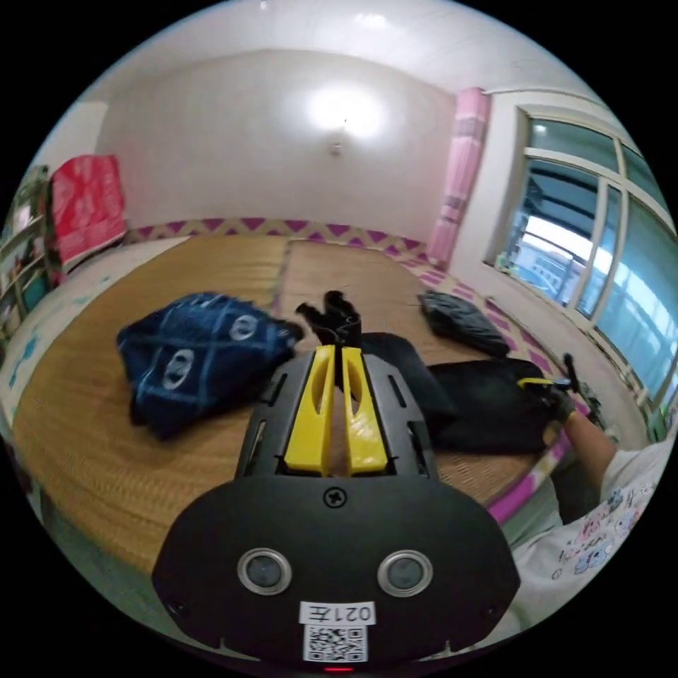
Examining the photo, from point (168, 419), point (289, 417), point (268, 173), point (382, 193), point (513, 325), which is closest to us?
point (289, 417)

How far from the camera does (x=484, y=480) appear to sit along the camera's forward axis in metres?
0.26

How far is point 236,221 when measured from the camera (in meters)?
1.43

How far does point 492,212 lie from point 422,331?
5.096ft

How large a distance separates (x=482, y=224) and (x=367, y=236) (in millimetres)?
1094

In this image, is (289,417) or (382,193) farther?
(382,193)

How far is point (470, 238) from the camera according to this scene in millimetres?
1457

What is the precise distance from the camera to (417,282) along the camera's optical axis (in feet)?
3.77

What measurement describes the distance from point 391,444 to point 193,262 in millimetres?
1189

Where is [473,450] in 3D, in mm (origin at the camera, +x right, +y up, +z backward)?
(261, -209, -309)

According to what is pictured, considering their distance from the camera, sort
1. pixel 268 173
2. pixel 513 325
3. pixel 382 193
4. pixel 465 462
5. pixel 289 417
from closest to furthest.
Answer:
pixel 289 417 < pixel 465 462 < pixel 513 325 < pixel 268 173 < pixel 382 193

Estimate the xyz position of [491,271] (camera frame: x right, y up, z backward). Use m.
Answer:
(1.235, 0.601, -1.304)

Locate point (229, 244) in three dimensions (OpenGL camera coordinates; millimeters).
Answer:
(-777, 695, -1162)

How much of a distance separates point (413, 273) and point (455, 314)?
86.6cm

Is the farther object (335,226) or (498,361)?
(335,226)

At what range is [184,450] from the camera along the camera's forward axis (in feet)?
0.71

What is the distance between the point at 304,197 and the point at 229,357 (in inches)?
68.80

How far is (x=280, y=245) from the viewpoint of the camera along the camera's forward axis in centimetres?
128.7

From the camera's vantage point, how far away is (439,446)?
1.030 ft

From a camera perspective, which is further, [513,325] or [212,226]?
[212,226]

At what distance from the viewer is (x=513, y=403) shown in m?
0.42

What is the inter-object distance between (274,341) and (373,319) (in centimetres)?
39.5

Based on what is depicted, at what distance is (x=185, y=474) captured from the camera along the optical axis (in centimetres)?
19.1
